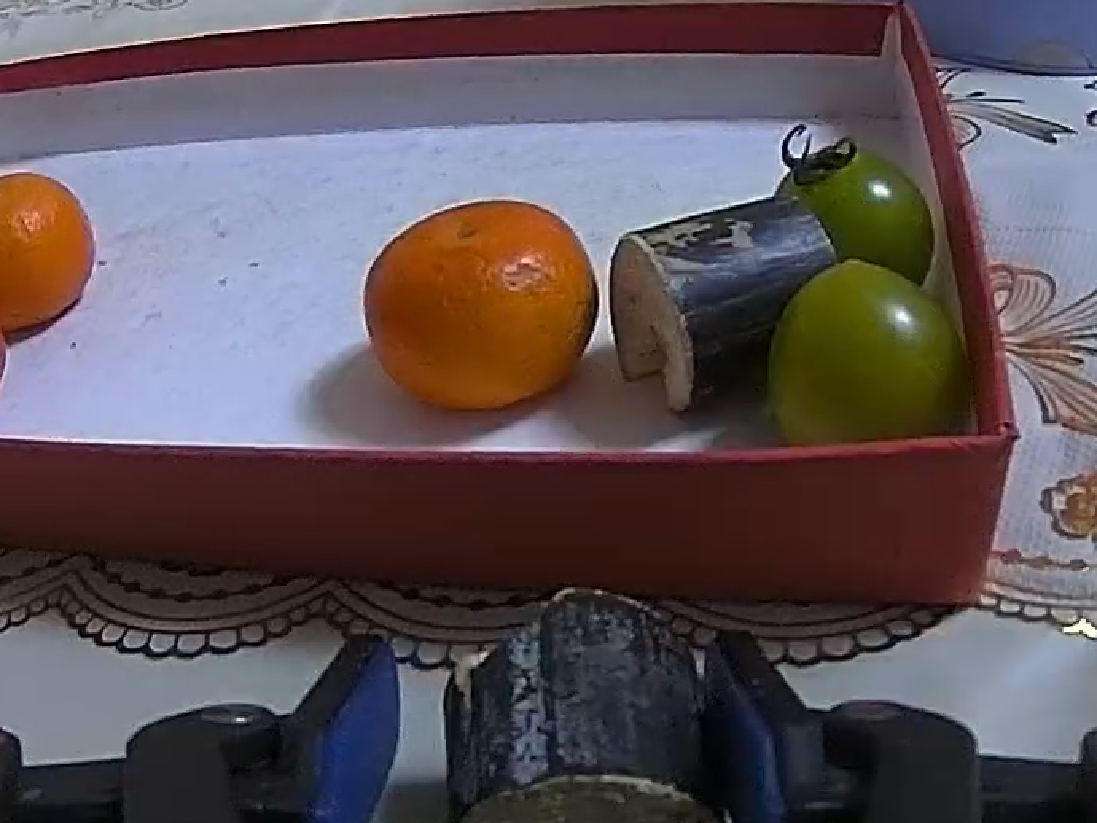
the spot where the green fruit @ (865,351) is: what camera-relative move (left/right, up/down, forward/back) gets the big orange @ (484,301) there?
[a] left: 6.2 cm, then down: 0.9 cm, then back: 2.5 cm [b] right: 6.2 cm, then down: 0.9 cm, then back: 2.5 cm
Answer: b
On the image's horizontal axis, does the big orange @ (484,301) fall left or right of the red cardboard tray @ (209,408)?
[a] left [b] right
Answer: b
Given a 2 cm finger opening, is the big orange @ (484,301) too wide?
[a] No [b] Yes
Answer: b
